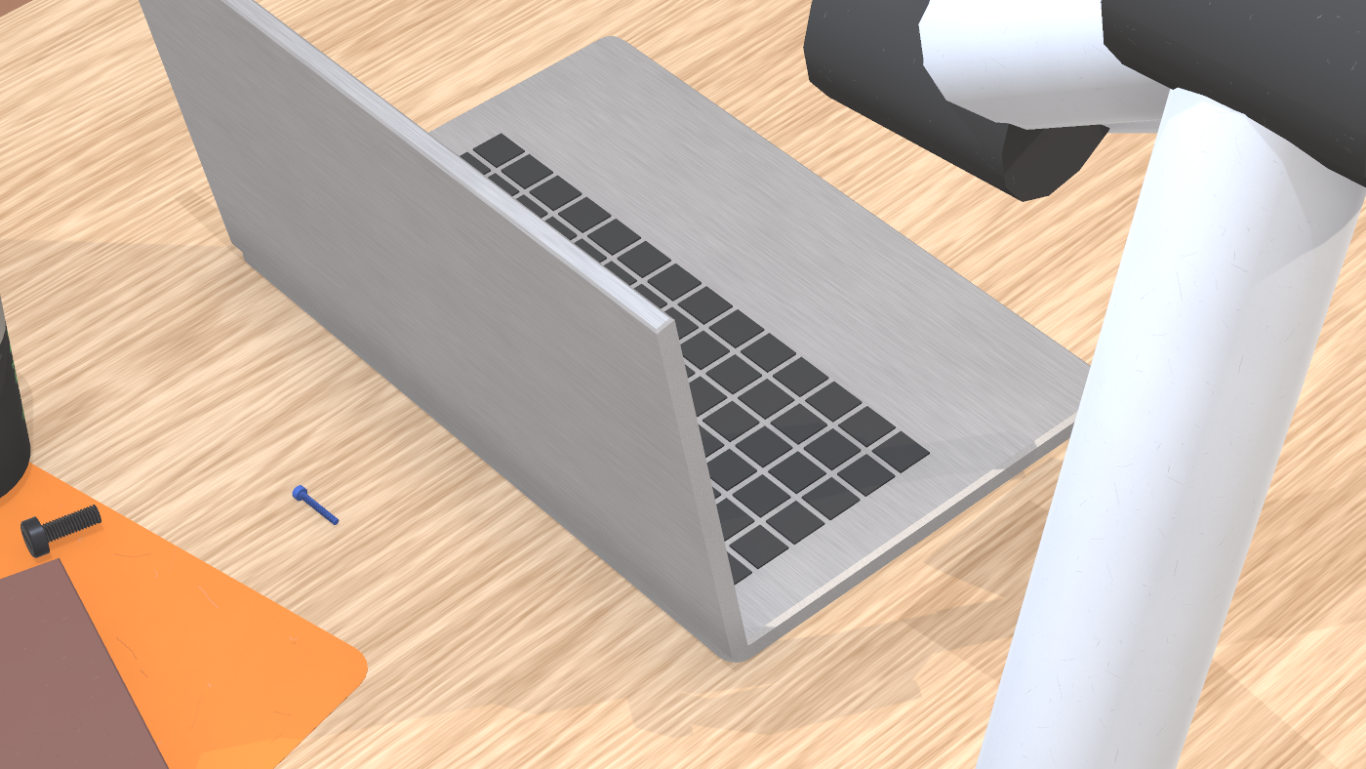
- the depth at the bolt near (x=303, y=496) in meters? Digits only.
= 1.24
- What's the z-distance of the laptop near (x=583, y=372) from the camera in meters? Digits only.
= 1.11
- Distance of the surface at (x=751, y=504) from the lens in meters? Digits only.
= 1.23
- What is the depth separation between the surface at (x=485, y=325) and the surface at (x=716, y=64), the farther of the two in meters? Digits only.
= 0.29
- Estimate, in the real 3D scene, the distance from the laptop near (x=583, y=372) to the surface at (x=716, y=64). [meters] Digits only.
= 0.37
- How far from the bolt near (x=303, y=496) is the surface at (x=564, y=356) in meters? Digits only.
= 0.18
- What's the range from the camera to the surface at (x=959, y=316) in meters? Digits only.
= 1.31
- Please report the distance between the lens and the surface at (x=1077, y=365). [meters] Digits only.
= 1.29
